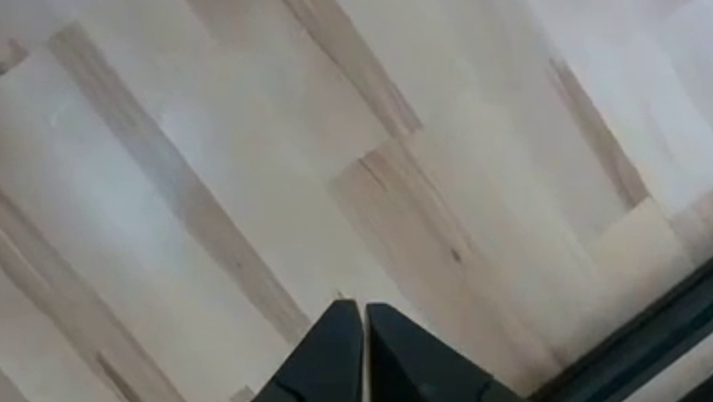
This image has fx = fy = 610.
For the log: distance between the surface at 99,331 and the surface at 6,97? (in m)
0.115m.
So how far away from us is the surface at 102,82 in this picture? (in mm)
274mm.
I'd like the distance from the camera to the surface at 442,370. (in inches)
3.1in.
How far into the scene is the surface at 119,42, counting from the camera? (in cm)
27.4cm.
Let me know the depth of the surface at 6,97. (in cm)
26.7cm.
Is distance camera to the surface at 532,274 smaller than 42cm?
Yes.
